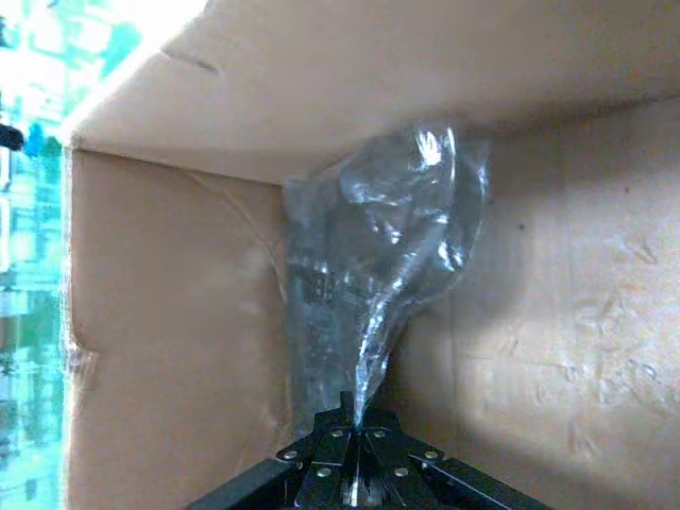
Measured from the camera, the point at (234, 289) is 11 inches away.
Measured from the camera, the point at (608, 294) is 7 inches away.
Measured from the camera, the point at (527, 425) is 8 inches away.
Measured from the camera, the point at (304, 105) is 7 inches away.
